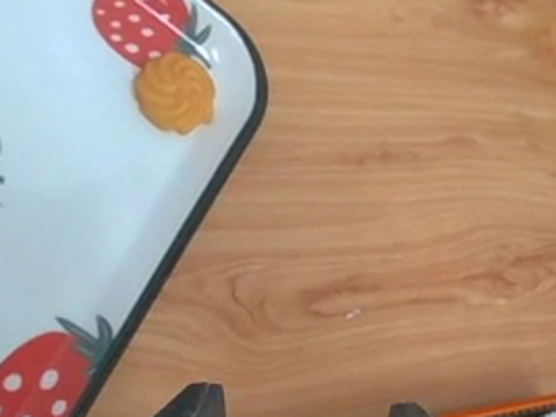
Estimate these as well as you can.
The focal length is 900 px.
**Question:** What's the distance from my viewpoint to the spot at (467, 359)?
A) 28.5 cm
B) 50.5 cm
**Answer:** B)

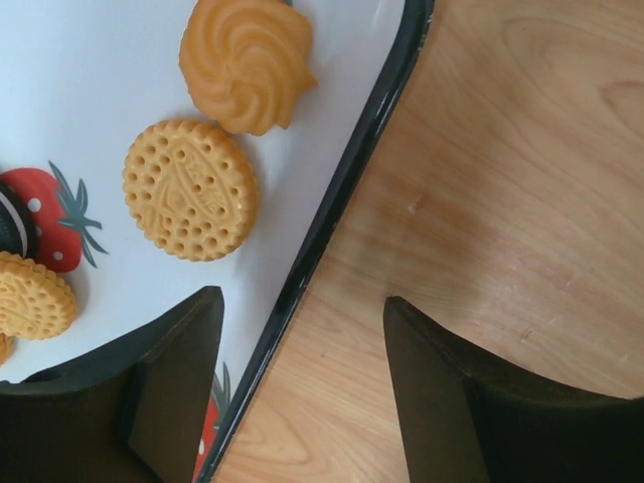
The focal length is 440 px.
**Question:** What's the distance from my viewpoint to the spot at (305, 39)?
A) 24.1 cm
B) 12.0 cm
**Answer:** B)

